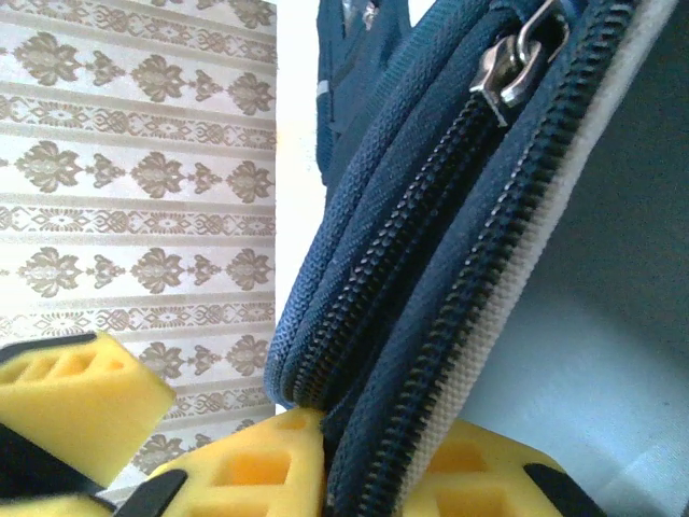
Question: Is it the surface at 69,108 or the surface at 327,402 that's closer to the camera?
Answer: It's the surface at 327,402.

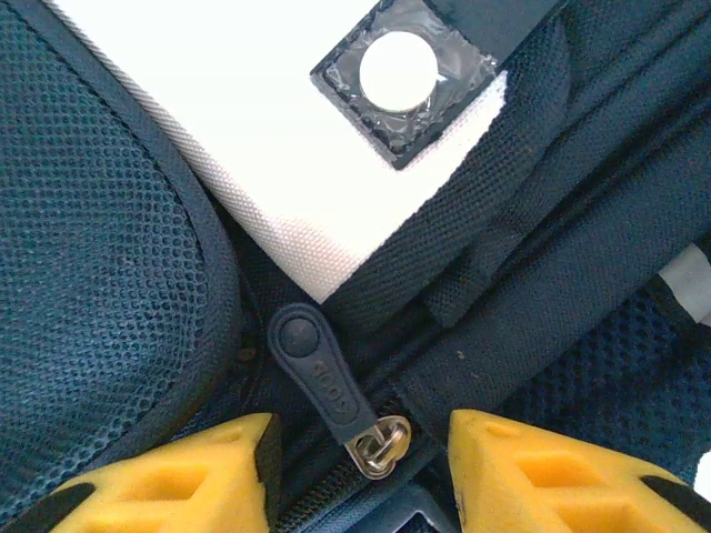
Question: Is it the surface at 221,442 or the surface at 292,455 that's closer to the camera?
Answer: It's the surface at 221,442.

